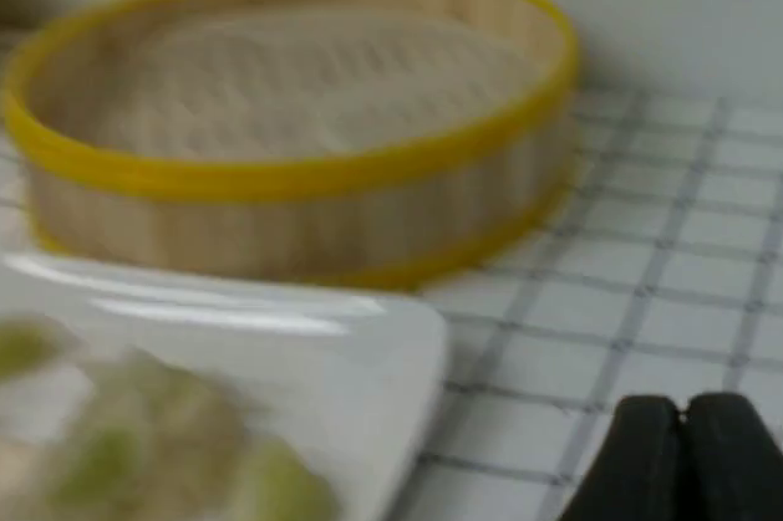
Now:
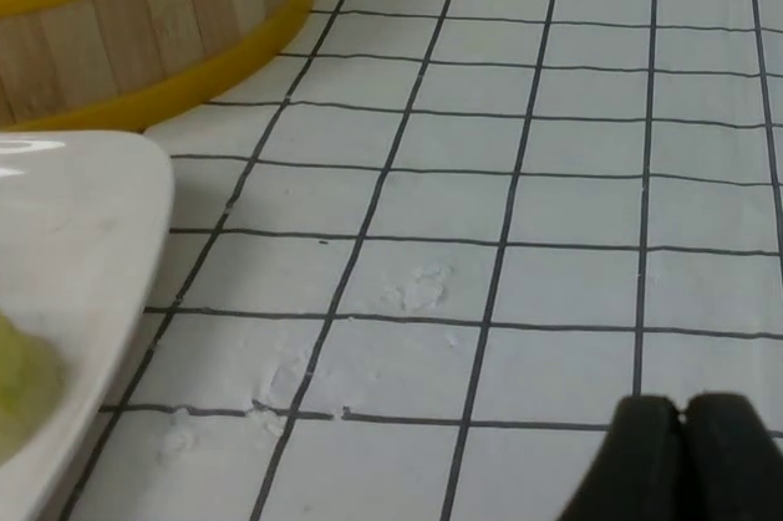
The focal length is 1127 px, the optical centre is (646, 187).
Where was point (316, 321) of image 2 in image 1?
[546, 484]
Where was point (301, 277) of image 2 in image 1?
[538, 441]
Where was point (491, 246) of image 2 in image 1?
hidden
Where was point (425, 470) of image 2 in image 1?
out of view
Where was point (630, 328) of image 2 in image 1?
out of view
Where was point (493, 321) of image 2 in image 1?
hidden
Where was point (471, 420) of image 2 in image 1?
out of view
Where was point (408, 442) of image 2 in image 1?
out of view
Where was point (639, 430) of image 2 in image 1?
on the gripper
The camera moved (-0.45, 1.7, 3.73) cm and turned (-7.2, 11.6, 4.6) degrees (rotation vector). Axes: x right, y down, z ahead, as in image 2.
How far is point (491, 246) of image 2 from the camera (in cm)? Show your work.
In image 1: hidden, so can't triangulate
Depth by eye ≈ 36.7 cm
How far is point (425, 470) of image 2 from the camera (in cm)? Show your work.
In image 1: out of view, so can't triangulate
Depth by eye ≈ 29.2 cm
